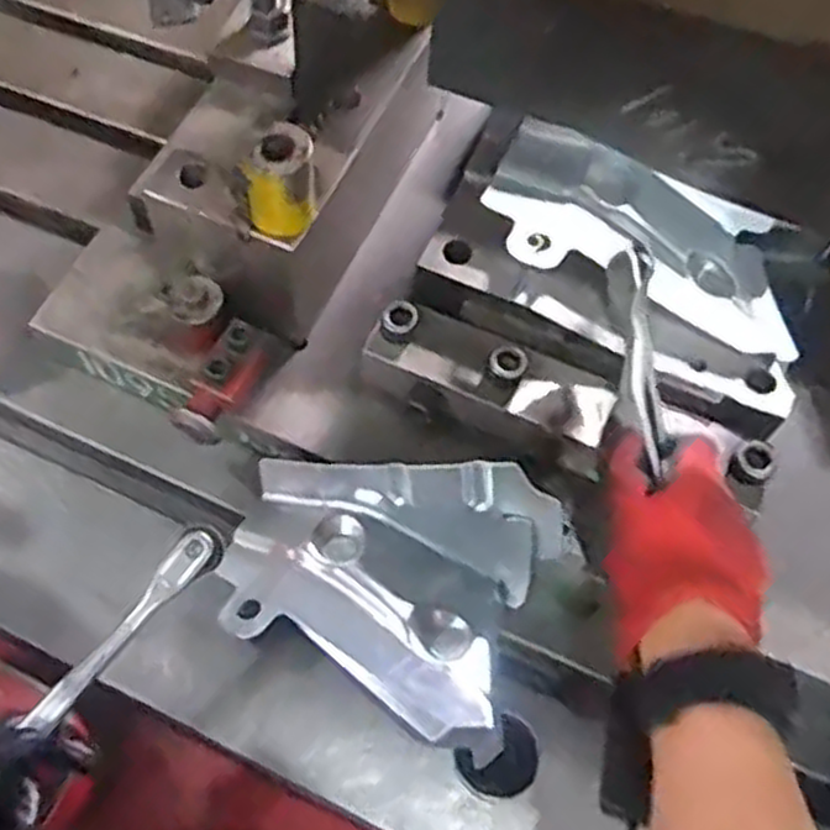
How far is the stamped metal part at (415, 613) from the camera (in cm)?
55.8
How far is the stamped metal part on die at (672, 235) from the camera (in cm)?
58.8
